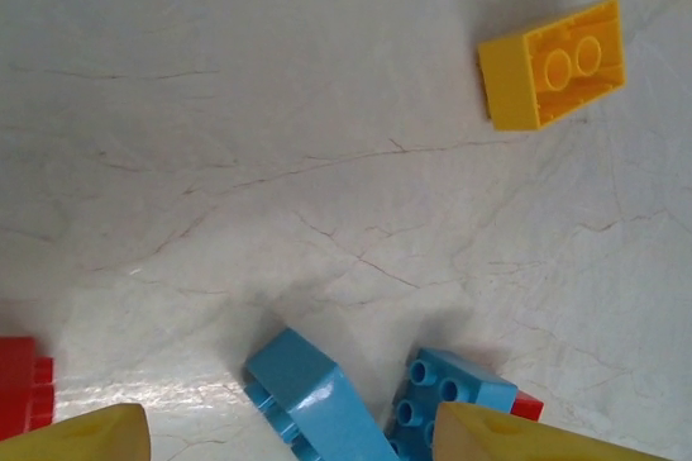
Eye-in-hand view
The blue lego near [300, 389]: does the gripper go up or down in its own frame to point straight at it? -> Down
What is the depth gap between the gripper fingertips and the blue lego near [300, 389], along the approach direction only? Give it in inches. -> 1.5 inches
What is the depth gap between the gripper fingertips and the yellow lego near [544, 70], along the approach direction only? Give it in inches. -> 4.1 inches
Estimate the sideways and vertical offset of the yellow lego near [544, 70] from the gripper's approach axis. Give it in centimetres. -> Right by 8.5 centimetres, up by 5.2 centimetres
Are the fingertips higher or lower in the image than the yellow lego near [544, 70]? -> Lower
